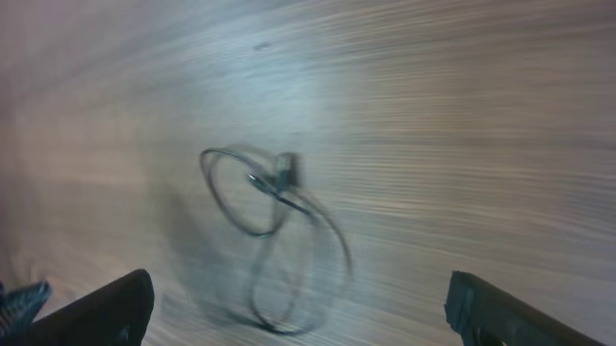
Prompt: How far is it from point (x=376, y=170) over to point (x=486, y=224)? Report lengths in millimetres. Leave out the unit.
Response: 76

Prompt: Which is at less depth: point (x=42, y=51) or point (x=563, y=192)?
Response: point (x=563, y=192)

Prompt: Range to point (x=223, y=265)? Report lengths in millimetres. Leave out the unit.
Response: 332

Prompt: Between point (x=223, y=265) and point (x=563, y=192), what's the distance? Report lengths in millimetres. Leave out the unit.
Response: 294

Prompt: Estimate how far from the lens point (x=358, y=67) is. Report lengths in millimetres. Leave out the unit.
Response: 209

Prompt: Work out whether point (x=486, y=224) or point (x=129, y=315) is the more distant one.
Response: point (x=486, y=224)

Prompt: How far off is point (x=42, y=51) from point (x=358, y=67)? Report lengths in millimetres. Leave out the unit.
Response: 448

